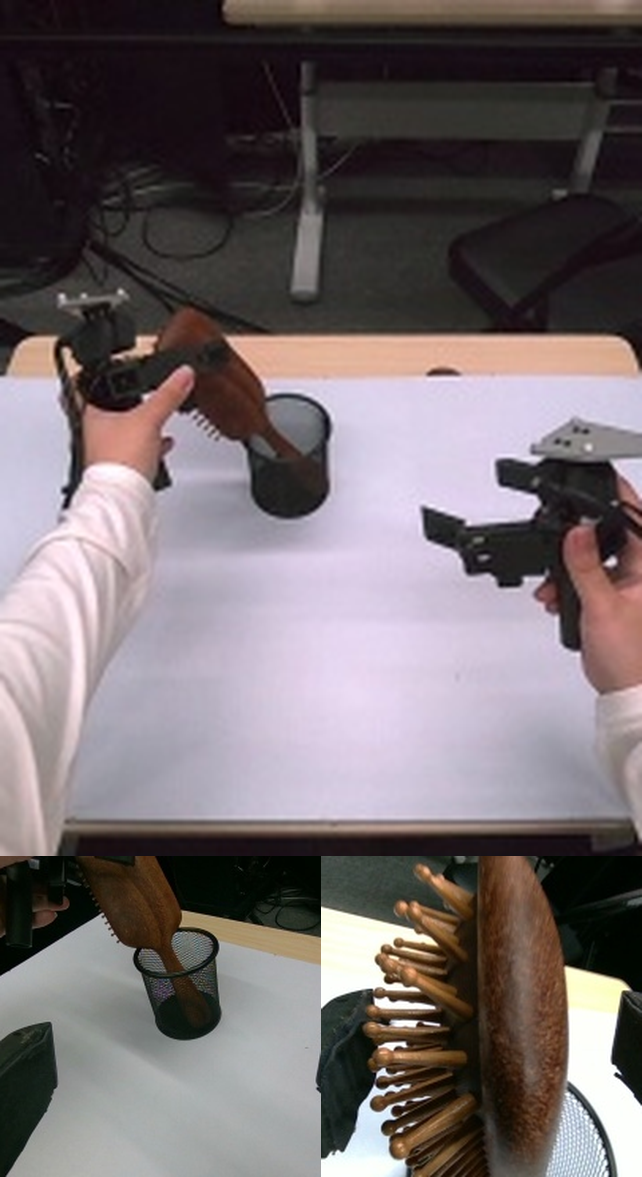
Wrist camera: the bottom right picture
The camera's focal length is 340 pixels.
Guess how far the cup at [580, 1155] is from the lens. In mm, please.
207 mm

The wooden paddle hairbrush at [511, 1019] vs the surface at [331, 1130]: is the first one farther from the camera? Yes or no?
no

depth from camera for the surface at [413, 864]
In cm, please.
156.7 cm

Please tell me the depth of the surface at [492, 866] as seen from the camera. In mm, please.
61 mm

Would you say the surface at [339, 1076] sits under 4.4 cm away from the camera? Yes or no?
no

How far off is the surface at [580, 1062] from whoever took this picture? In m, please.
0.393 m

